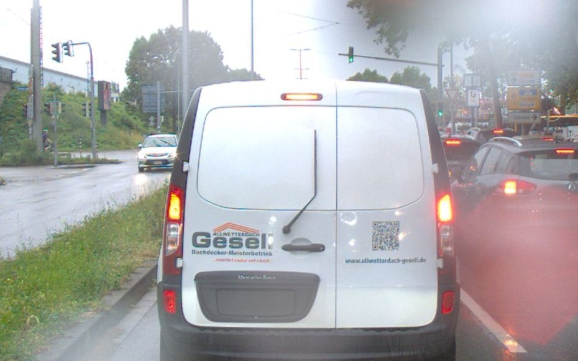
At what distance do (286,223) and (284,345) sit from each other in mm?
624

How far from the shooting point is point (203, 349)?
17.9 ft

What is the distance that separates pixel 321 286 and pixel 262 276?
32cm

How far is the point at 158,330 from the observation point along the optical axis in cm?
545

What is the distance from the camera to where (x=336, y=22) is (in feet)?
17.9

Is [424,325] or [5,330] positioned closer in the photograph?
[424,325]

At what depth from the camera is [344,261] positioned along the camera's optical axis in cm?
548

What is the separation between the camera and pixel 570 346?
11267 mm

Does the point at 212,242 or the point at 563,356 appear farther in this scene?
the point at 563,356

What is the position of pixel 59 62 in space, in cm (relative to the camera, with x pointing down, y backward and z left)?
(-676, -6046, 1372)

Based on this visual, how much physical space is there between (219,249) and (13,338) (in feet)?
5.11

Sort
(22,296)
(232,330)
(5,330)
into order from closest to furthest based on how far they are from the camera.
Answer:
(232,330) < (5,330) < (22,296)

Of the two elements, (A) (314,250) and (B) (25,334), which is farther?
(B) (25,334)

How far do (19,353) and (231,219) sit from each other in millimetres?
1548

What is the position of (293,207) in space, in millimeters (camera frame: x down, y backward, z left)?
(142, -5482, -27)

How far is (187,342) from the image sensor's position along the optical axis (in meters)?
5.45

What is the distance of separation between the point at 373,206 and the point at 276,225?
0.54 meters

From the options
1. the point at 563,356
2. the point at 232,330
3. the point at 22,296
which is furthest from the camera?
the point at 563,356

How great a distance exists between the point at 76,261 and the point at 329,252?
440cm

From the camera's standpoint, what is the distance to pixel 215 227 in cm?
556

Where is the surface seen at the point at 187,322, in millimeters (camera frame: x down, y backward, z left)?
(734, -5525, 549)

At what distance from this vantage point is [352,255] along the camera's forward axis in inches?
216

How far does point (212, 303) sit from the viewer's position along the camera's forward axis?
550 centimetres
